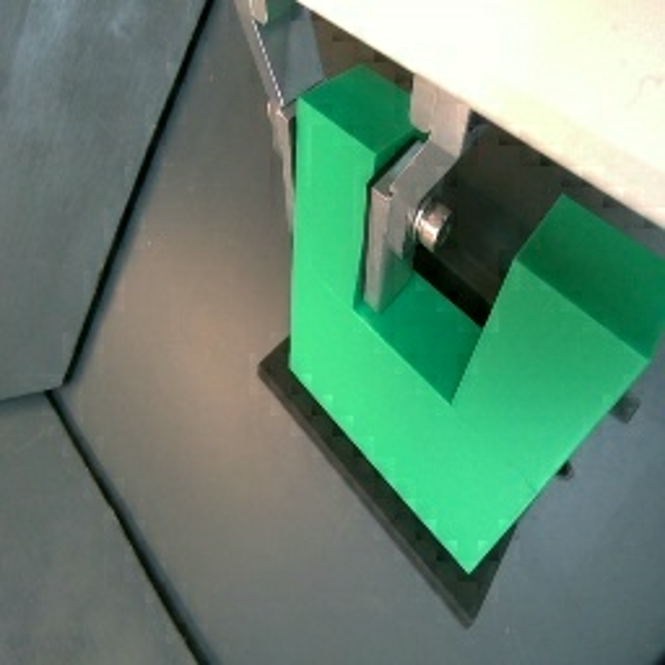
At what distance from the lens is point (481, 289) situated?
140mm

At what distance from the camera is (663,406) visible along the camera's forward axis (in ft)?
0.516

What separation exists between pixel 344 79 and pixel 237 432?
16.6 cm

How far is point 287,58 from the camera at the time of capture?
122mm

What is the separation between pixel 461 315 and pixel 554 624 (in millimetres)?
115

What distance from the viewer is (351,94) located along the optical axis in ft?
0.400

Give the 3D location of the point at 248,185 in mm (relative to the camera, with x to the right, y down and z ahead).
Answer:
(-46, -65, 240)

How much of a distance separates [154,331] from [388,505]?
18.2cm

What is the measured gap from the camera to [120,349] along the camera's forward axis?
28.4cm

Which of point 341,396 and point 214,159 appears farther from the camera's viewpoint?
point 214,159

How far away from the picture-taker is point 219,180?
9.78 inches

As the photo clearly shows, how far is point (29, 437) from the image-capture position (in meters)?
0.296

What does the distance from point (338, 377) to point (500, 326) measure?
2.95 inches

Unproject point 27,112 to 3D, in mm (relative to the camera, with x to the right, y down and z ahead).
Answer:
(-181, -100, 244)

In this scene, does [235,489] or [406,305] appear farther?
[235,489]

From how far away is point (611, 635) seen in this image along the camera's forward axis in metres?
0.164

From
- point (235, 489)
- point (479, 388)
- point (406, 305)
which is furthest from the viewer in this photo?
point (235, 489)

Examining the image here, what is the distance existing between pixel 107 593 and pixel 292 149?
0.811 ft

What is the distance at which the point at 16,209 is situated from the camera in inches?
10.19

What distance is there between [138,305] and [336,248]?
7.70 inches

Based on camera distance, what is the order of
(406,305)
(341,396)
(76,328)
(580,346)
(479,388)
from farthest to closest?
(76,328), (341,396), (406,305), (479,388), (580,346)

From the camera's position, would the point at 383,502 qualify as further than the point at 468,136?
Yes

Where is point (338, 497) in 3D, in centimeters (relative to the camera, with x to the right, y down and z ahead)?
(0.7, 6.6, 21.4)
